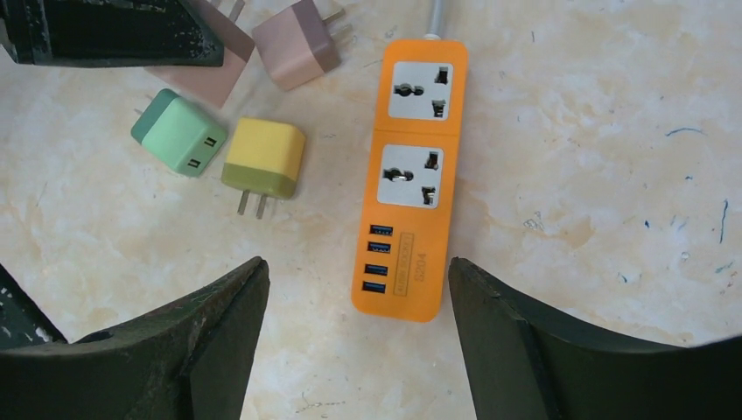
If the camera were pointing due north, would the orange power strip be east or west of the green plug? east
Which direction, left or right in the image, do you nudge the green plug to move it nearer the orange power strip? right
